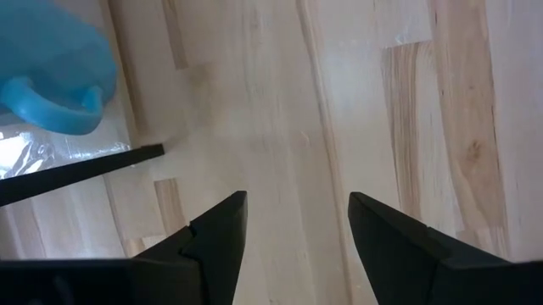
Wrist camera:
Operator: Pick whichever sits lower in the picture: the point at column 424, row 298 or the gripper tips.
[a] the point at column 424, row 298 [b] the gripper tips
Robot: a
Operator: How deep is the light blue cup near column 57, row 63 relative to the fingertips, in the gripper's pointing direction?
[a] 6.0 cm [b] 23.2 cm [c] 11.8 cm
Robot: a
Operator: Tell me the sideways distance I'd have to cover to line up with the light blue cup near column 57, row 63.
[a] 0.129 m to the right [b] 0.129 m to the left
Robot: b
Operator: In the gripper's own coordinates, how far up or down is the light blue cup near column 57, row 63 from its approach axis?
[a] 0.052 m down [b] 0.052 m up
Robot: b
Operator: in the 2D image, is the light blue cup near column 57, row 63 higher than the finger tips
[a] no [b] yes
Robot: b
